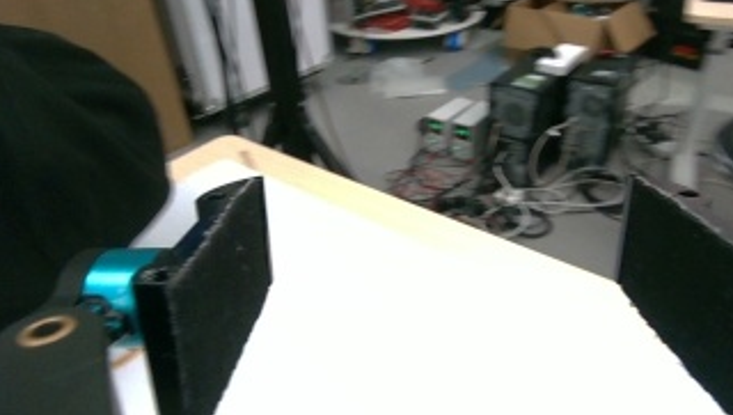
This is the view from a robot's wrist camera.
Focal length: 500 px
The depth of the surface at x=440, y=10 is 113.5 in.
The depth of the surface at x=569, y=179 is 66.6 in.
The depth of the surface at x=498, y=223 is 61.5 in.
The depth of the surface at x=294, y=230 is 21.5 in.
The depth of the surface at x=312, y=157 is 64.0 in.
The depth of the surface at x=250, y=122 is 88.1 in.
